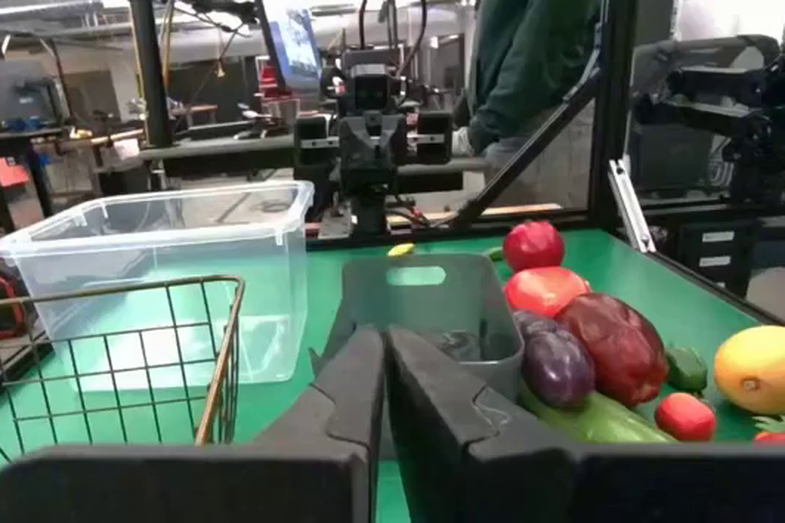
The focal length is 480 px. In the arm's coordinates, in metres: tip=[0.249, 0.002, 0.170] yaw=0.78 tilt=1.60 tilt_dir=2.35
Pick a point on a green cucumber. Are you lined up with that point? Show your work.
Green cucumber: pixel (603, 424)
Spot straight below the gripper: below the picture
Offset right in the picture ≈ 0.132 m
Offset up in the picture ≈ 0.134 m
Picture right, in the arm's axes = (cos(yaw), sin(yaw)) = (cos(0.78), sin(0.78)) = (0.711, 0.703)
Picture up, in the arm's axes = (-sin(yaw), cos(yaw)) = (-0.703, 0.711)
Move = offset right × picture right + offset up × picture up = 0.132 × (0.711, 0.703) + 0.134 × (-0.703, 0.711) = (0.000, 0.188) m
Goal = tip + move = (0.249, 0.002) + (0.000, 0.188) = (0.249, 0.190) m
Length of the move = √(0.000² + 0.188²) = 0.188 m
Lined up (within 0.02 m)? 0.188 ≥ 0.02, so no
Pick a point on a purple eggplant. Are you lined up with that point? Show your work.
Purple eggplant: pixel (558, 361)
Spot straight below the gripper: below the picture
Offset right in the picture ≈ 0.113 m
Offset up in the picture ≈ 0.158 m
Picture right, in the arm's axes = (cos(yaw), sin(yaw)) = (cos(0.78), sin(0.78)) = (0.711, 0.703)
Picture up, in the arm's axes = (-sin(yaw), cos(yaw)) = (-0.703, 0.711)
Move = offset right × picture right + offset up × picture up = 0.113 × (0.711, 0.703) + 0.158 × (-0.703, 0.711) = (-0.031, 0.192) m
Goal = tip + move = (0.249, 0.002) + (-0.031, 0.192) = (0.218, 0.194) m
Length of the move = √((-0.031)² + 0.192²) = 0.194 m
Lined up (within 0.02 m)? 0.194 ≥ 0.02, so no
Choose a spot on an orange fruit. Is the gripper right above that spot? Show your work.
Orange fruit: pixel (760, 362)
Spot straight below the gripper: below the picture
Offset right in the picture ≈ 0.254 m
Offset up in the picture ≈ 0.177 m
Picture right, in the arm's axes = (cos(yaw), sin(yaw)) = (cos(0.78), sin(0.78)) = (0.711, 0.703)
Picture up, in the arm's axes = (-sin(yaw), cos(yaw)) = (-0.703, 0.711)
Move = offset right × picture right + offset up × picture up = 0.254 × (0.711, 0.703) + 0.177 × (-0.703, 0.711) = (0.056, 0.304) m
Goal = tip + move = (0.249, 0.002) + (0.056, 0.304) = (0.305, 0.306) m
Length of the move = √(0.056² + 0.304²) = 0.309 m
Lined up (within 0.02 m)? 0.309 ≥ 0.02, so no
